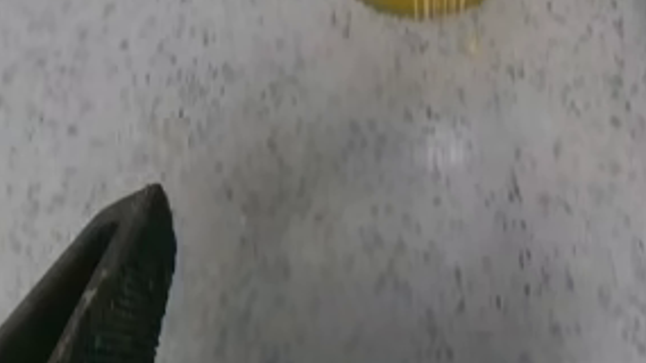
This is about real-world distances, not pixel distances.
The distance of point [644, 184] from point [189, 252] is about 5.9 in.
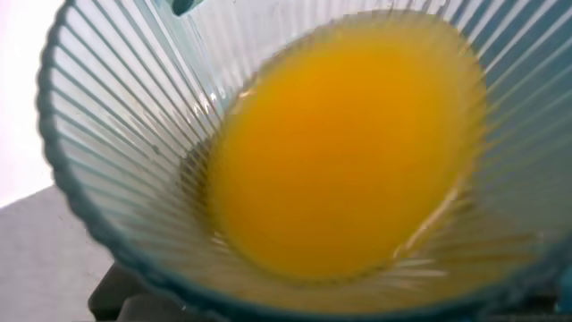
The distance of point [64, 292] from point [21, 135] is about 7.3 in.
